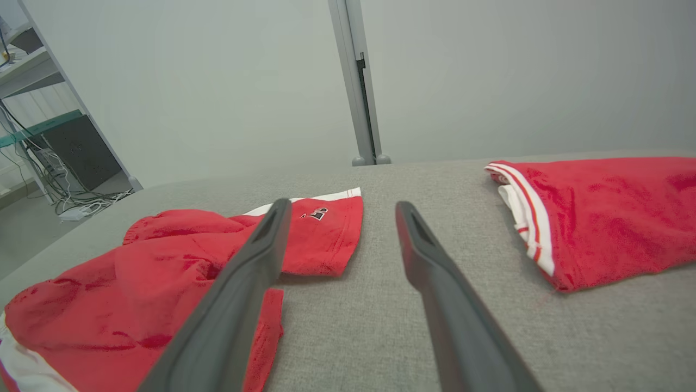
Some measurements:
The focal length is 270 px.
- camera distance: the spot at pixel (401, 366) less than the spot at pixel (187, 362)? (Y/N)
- N
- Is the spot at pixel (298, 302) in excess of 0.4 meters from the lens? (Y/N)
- N
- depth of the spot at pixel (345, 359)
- 0.18 meters
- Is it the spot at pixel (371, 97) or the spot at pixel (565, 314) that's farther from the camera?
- the spot at pixel (371, 97)
